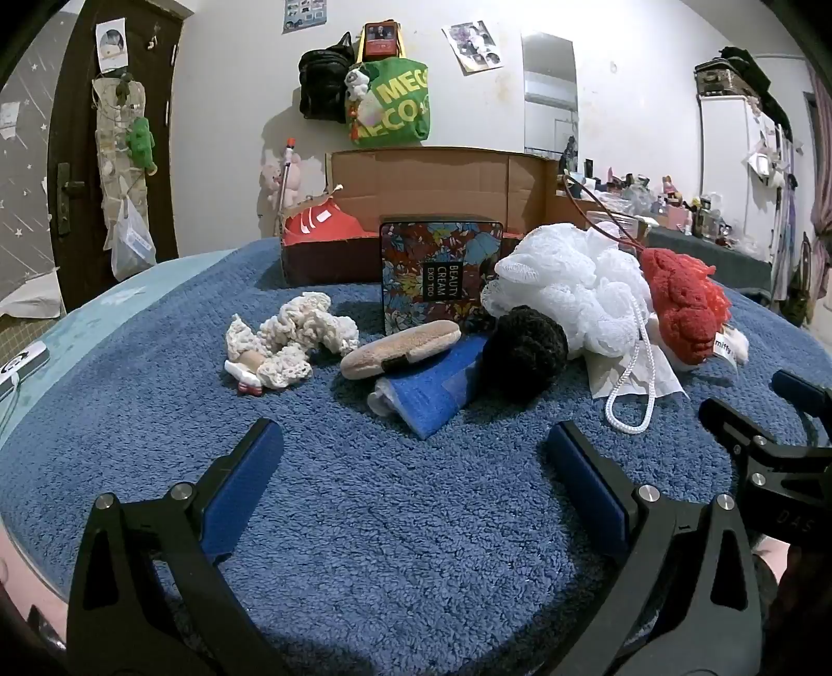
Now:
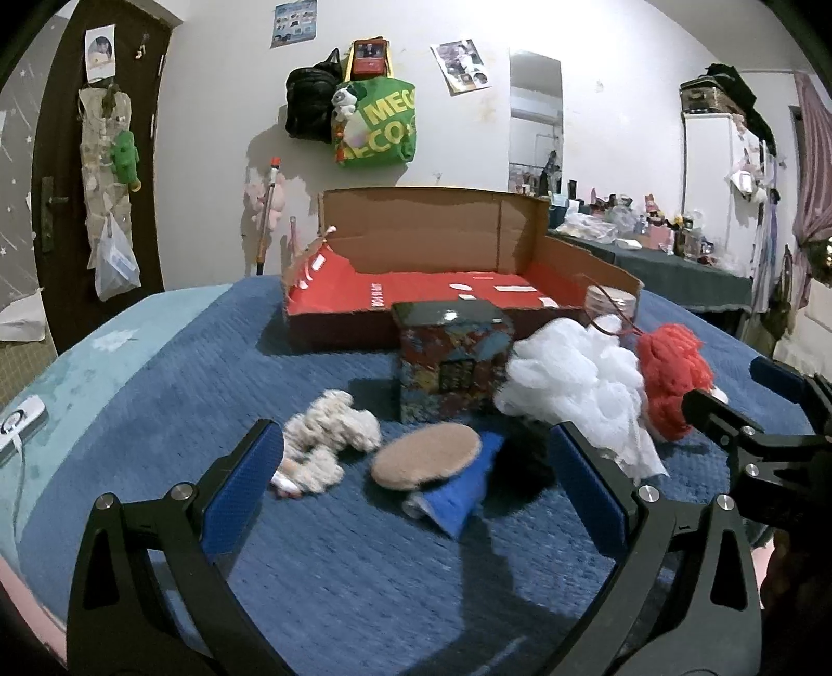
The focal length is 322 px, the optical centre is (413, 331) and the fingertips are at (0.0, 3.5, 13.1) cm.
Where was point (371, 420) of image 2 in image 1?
[350, 324]
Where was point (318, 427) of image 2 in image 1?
[290, 321]
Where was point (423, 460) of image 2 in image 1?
[392, 343]
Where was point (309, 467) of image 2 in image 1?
[275, 361]
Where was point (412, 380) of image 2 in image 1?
[395, 283]
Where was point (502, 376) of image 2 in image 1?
[491, 279]
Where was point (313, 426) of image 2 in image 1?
[285, 320]
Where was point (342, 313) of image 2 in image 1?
[335, 241]
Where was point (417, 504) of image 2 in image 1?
[382, 393]
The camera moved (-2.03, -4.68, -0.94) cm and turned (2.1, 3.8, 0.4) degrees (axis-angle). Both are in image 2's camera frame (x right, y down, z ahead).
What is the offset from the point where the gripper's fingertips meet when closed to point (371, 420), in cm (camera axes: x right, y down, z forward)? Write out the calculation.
Same point in image 1: (350, 324)
Lens distortion: small
Without the rotation = (350, 324) rotated by (-2.1, -3.8, -0.4) degrees = (328, 336)
Parallax in y = 336 - 420 = -84 px
Pixels from centre = 336 - 331 = 5 px
Depth = (focal length * move down - pixels from centre * move ahead) / parallax = (322 * (-4.68) - 5 * (-0.94)) / (-84) = (-1506.96 - (-4.7)) / (-84) = -1502.26 / (-84) = 17.9 cm
Right of the camera = (x - centre x) * depth / focal length = (371 - 413) * 17.9 / 322 = -2.3 cm
Down from the camera = (y - centre y) * depth / focal length = (420 - 331) * 17.9 / 322 = 4.9 cm
From the fingertips = (right, down, depth) - fingertips = (-2.3, 4.9, 17.9) - (0.0, 3.5, 13.1) = (-2.3, 1.4, 4.8) cm
Would the fingertips close on that exact spot? no
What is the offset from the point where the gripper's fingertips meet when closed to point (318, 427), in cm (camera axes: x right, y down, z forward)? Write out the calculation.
Same point in image 1: (290, 321)
Lens distortion: too large to triangulate
Depth ≈ 15.1 cm
Right of the camera ≈ -4.7 cm
Down from the camera ≈ 4.8 cm
From the fingertips = (right, down, depth) - fingertips = (-4.7, 4.8, 15.1) - (0.0, 3.5, 13.1) = (-4.7, 1.3, 2.0) cm
Would the fingertips close on that exact spot? no
